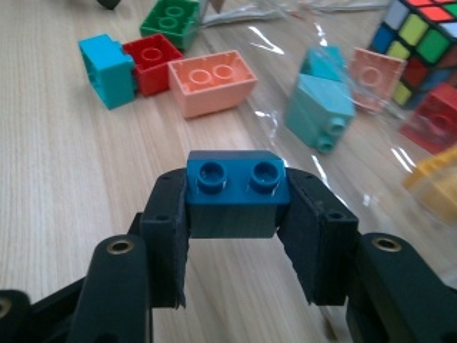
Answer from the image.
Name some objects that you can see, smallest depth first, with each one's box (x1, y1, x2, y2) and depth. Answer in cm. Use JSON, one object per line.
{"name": "turquoise toy block", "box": [286, 74, 356, 153], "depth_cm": 17.4}
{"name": "turquoise toy block", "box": [300, 46, 346, 81], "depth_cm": 19.3}
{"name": "orange toy block", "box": [169, 50, 257, 119], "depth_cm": 19.5}
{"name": "orange toy block", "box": [348, 49, 406, 111], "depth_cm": 19.7}
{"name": "red toy block", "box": [123, 34, 183, 96], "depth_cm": 20.6}
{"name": "turquoise toy block", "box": [140, 0, 199, 50], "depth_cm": 22.6}

